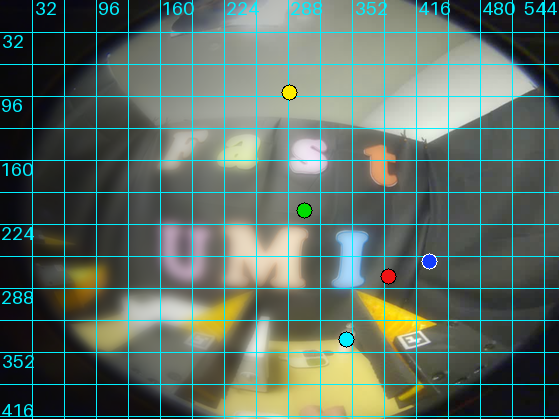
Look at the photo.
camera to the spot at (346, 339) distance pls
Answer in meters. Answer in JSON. {"estimate_m": 0.545}
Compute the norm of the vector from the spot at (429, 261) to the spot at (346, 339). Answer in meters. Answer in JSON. {"estimate_m": 0.577}
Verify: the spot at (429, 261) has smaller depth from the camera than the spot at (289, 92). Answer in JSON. {"estimate": true}
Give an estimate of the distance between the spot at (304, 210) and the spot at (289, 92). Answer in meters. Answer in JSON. {"estimate_m": 1.886}
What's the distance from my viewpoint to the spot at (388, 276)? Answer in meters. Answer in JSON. {"estimate_m": 0.727}
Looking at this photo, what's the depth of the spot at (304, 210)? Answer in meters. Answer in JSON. {"estimate_m": 0.820}
